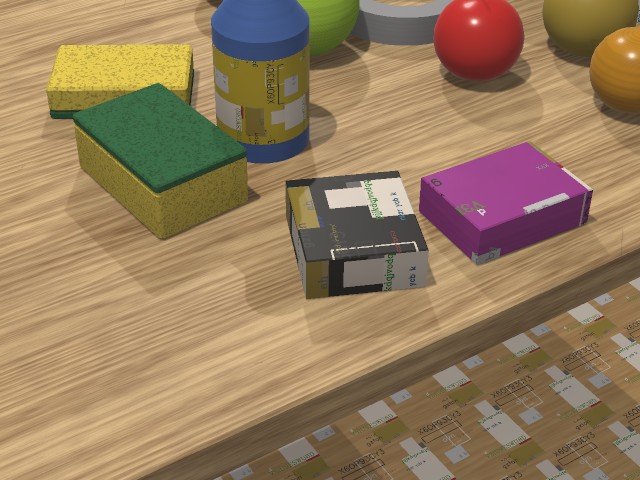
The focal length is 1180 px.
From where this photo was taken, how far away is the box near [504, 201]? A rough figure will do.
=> 70 centimetres
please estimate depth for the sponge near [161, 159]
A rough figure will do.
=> 71 centimetres
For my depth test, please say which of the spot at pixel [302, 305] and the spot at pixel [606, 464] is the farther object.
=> the spot at pixel [606, 464]
